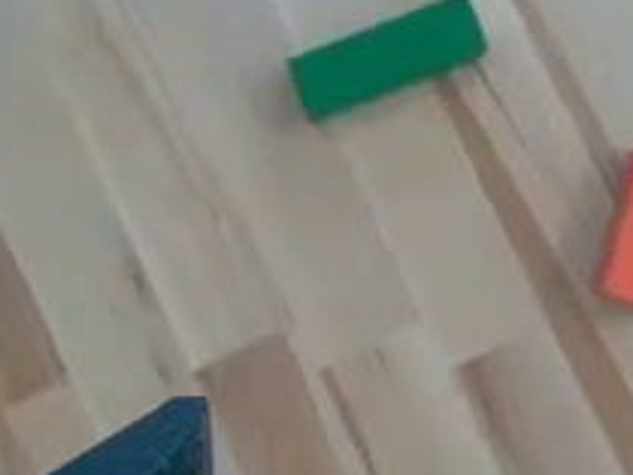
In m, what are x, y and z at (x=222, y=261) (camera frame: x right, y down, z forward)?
(-0.036, 0.010, 0.392)

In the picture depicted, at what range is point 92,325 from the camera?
15.41 inches

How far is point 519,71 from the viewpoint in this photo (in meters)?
0.393

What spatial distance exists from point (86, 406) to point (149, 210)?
8.1cm

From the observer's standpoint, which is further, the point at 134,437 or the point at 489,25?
the point at 489,25

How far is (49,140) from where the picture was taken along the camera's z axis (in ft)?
1.300

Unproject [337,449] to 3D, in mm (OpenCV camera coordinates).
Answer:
(9, 84, 386)

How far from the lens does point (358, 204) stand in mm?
392

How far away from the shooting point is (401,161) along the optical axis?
39.2 cm

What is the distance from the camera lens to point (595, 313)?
38.7cm

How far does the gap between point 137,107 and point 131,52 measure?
0.022 m

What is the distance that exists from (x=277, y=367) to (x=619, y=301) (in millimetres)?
139

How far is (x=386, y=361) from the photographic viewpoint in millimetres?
388

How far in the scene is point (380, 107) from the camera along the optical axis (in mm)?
394

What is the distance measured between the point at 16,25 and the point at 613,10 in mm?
240

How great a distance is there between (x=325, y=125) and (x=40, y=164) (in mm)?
114

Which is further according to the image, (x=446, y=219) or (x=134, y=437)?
(x=446, y=219)

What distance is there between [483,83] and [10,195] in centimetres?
19.3

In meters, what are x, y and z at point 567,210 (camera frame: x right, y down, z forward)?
(0.101, -0.011, 0.389)

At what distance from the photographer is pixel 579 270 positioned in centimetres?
38.8
